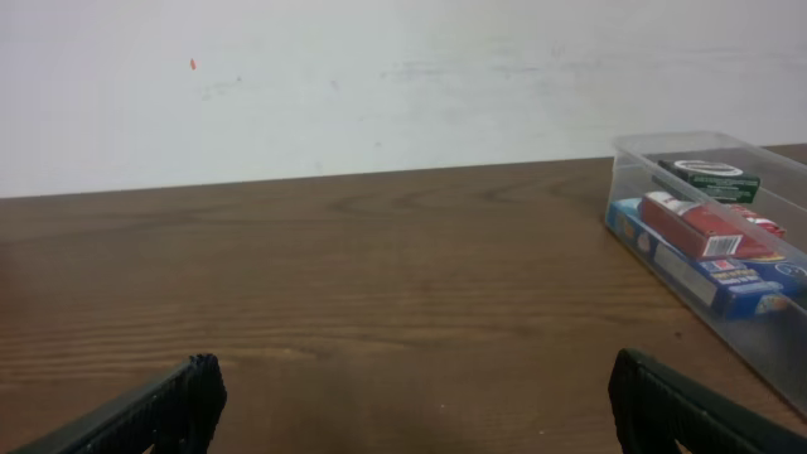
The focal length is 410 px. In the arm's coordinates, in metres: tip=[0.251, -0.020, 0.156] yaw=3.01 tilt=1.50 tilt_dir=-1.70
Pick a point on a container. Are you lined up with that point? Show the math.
Container: pixel (719, 247)
Where the gripper would land if it went straight down: below the picture
Gap right in the picture ≈ 0.263 m
Gap up in the picture ≈ 0.224 m
Picture right, in the arm's axes = (cos(yaw), sin(yaw)) = (cos(3.01), sin(3.01)) = (-0.991, 0.131)
Picture up, in the arm's axes = (-sin(yaw), cos(yaw)) = (-0.131, -0.991)
Move = gap right × picture right + gap up × picture up = 0.263 × (-0.991, 0.131) + 0.224 × (-0.131, -0.991) = (-0.290, -0.188) m
Target = tip + move = (0.251, -0.020) + (-0.290, -0.188) = (-0.039, -0.208) m
Distance to move = √((-0.290)² + (-0.188)²) = 0.346 m
Lined up (within 0.02 m)? 0.346 ≥ 0.02, so no
